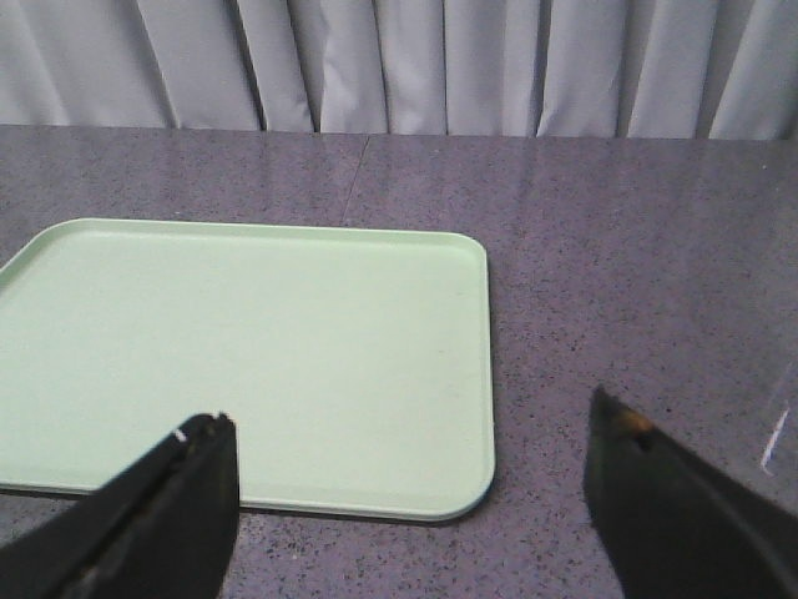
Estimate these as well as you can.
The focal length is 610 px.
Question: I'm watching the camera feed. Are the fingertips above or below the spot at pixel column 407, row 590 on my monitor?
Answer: Above.

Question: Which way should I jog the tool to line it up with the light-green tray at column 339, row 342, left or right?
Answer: Left.

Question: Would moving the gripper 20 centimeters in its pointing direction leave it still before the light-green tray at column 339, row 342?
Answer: Yes.

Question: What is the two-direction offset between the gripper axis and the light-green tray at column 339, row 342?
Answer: 4.3 centimeters to the left, 11.1 centimeters down.

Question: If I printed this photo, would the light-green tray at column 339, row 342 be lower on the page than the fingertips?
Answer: No.

